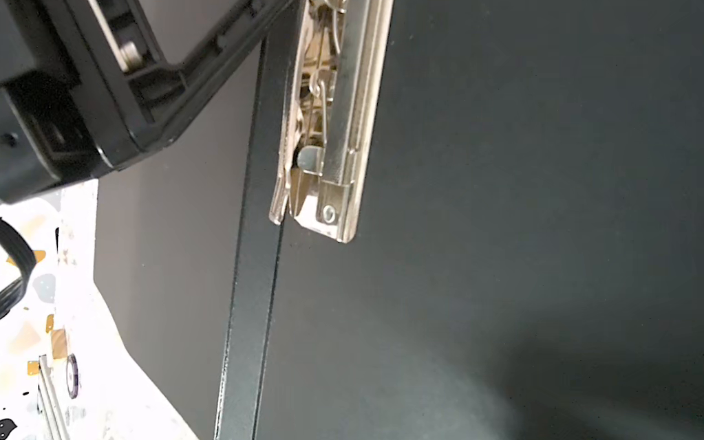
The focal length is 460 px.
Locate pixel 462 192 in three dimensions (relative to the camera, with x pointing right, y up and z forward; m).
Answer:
(0.025, 0.006, 0.114)

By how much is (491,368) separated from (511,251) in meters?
0.025

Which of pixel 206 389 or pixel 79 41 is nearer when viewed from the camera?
pixel 79 41

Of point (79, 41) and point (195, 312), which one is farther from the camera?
point (195, 312)

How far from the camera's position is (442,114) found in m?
0.118

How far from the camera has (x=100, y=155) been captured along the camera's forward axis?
4.44 inches

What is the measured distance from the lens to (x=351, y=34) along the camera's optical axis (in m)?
0.139

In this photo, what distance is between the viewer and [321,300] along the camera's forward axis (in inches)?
5.83

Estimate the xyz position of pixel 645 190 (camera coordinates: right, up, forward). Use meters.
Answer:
(0.050, 0.004, 0.089)

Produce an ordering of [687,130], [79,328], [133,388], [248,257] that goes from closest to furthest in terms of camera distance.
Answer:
[687,130] → [248,257] → [133,388] → [79,328]

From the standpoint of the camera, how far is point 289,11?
161 mm

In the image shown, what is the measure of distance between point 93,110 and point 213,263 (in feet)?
0.328

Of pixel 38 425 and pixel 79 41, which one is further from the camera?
pixel 38 425

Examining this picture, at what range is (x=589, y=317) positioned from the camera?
3.73 inches

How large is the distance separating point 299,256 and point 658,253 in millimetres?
98

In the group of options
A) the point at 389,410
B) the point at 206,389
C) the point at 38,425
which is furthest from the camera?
the point at 38,425

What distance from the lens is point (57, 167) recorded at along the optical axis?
0.300 ft

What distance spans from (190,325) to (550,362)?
16.7cm

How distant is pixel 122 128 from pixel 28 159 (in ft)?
0.093

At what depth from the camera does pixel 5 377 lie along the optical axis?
52.4cm

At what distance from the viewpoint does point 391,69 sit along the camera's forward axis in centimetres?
12.9

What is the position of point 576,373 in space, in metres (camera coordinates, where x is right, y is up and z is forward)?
(0.042, -0.028, 0.095)

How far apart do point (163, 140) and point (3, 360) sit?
591 mm
